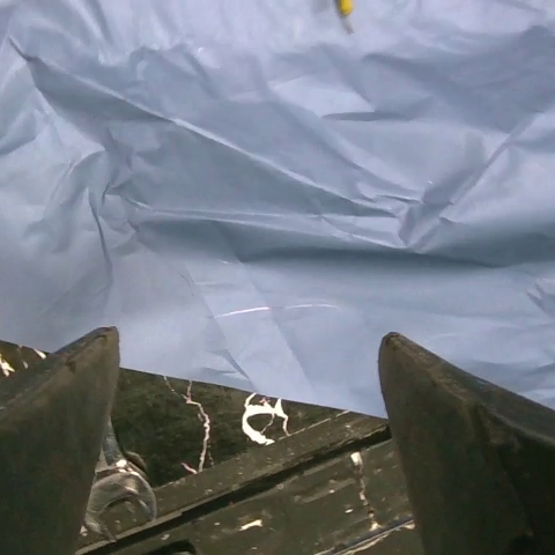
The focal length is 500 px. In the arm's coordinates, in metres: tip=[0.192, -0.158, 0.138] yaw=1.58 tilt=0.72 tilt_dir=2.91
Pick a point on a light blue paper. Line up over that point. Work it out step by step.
Light blue paper: at (258, 185)
Going straight down, the gripper lands at: (203, 274)
Gap right in the picture ≈ 0.028 m
Gap up in the picture ≈ 0.047 m
Picture right, in the arm's axes = (cos(yaw), sin(yaw)) = (cos(1.58), sin(1.58)) = (-0.009, 1.000)
Picture up, in the arm's axes = (-sin(yaw), cos(yaw)) = (-1.000, -0.009)
Move = gap right × picture right + gap up × picture up = 0.028 × (-0.009, 1.000) + 0.047 × (-1.000, -0.009) = (-0.047, 0.028) m
New position = tip + move = (0.192, -0.158) + (-0.047, 0.028) = (0.145, -0.130) m
Distance to move = √((-0.047)² + 0.028²) = 0.055 m
Lined up already (within 0.02 m)? 0.055 ≥ 0.02, so no
